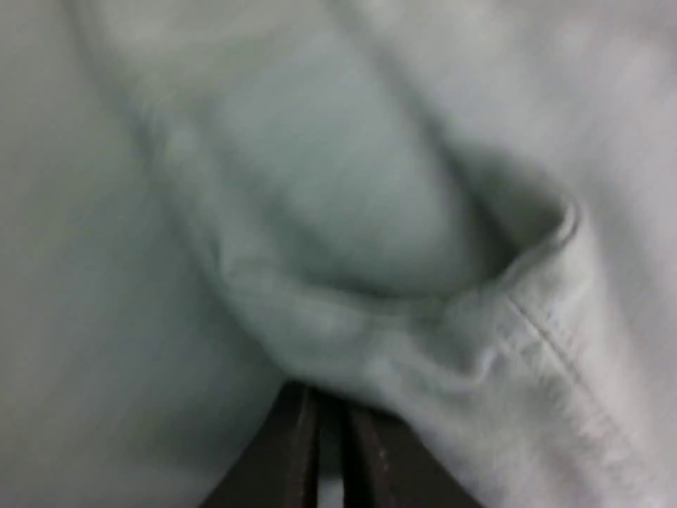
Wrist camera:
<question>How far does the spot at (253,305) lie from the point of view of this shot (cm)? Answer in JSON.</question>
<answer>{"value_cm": 12.9}</answer>
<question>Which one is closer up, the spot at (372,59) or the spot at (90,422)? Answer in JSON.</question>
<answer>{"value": "spot at (90,422)"}</answer>
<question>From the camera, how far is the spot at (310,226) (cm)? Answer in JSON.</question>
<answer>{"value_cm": 13.6}</answer>
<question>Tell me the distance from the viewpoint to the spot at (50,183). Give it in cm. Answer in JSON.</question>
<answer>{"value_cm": 13.4}</answer>
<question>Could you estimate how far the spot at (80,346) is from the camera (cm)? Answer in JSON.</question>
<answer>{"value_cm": 12.8}</answer>
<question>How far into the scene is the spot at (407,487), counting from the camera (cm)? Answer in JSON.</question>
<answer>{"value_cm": 8.0}</answer>
